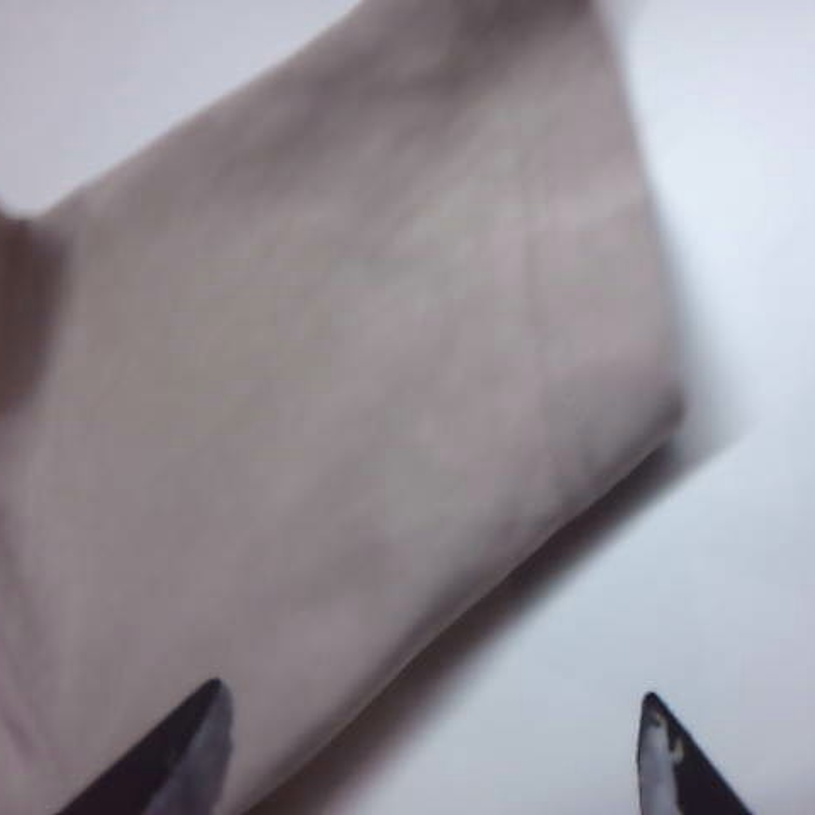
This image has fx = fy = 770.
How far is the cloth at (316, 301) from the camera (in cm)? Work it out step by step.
Physical span ≈ 17.2 cm
Edges: (316, 39), (316, 749)
Span in the image = 749 - 39 = 710 px
Depth = focal length × physical span / span in the image = 770 × 17.2 / 710 = 18.7 cm
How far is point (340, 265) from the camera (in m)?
0.193
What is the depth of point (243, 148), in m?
0.209
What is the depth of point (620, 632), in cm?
14.8
